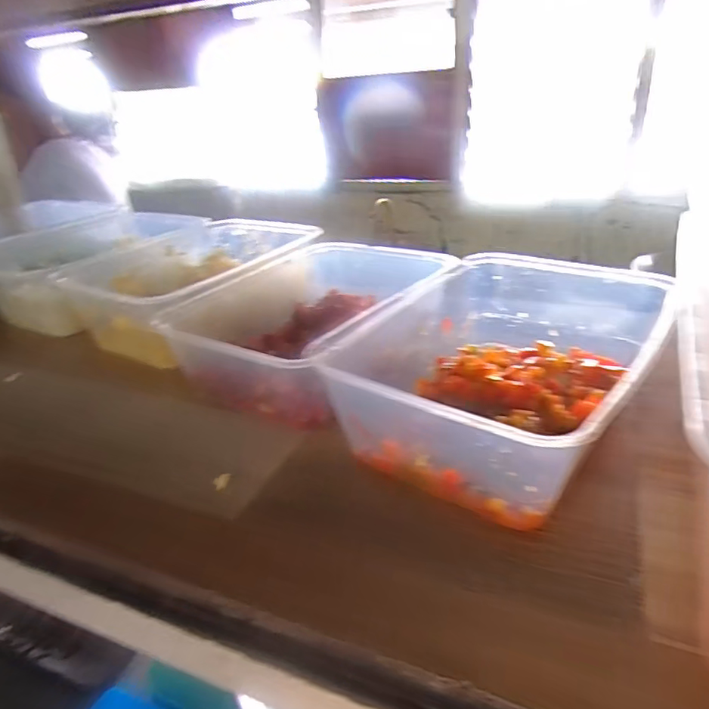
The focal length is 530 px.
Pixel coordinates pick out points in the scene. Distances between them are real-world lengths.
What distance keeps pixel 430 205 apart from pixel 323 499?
7.551 feet

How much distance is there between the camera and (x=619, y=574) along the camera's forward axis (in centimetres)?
17.8

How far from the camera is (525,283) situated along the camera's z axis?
31.5 centimetres

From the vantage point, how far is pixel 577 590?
0.177 meters

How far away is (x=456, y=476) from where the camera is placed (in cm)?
20.2

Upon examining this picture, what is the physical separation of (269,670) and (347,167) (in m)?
2.276

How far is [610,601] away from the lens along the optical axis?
171 mm

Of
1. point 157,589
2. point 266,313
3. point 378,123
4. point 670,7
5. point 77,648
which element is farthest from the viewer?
point 378,123

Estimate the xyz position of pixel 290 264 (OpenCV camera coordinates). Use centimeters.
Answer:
(-4.5, -6.3, 37.2)

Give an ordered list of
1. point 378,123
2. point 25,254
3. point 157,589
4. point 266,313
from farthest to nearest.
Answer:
point 378,123 → point 25,254 → point 266,313 → point 157,589

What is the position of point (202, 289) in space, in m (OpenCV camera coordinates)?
(-0.092, -0.039, 0.320)

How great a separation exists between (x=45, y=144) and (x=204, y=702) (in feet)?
2.990

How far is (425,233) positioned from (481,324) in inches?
84.36

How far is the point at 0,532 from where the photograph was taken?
0.220 meters

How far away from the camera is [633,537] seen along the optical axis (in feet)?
0.622

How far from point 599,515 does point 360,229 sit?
2.210m

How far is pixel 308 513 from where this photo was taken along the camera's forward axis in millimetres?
220

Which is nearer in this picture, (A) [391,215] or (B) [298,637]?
(B) [298,637]

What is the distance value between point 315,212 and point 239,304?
2.011 m

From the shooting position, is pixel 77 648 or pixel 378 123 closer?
pixel 77 648

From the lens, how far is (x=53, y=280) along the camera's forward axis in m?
0.346

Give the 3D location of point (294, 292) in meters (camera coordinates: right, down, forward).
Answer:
(-0.044, -0.045, 0.381)

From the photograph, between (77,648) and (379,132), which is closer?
(77,648)
